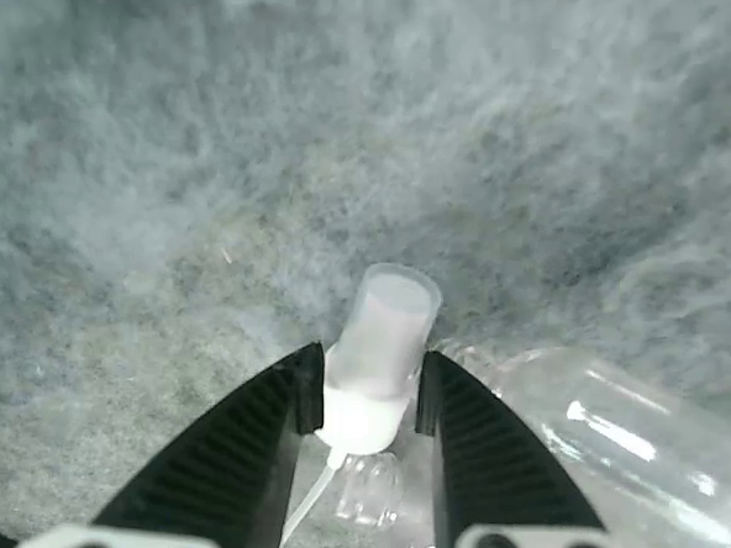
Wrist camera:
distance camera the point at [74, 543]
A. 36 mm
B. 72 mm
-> B
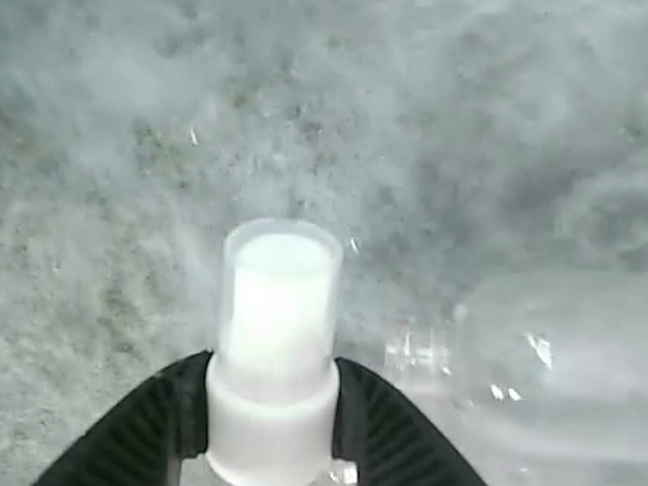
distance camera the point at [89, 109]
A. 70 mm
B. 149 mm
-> B
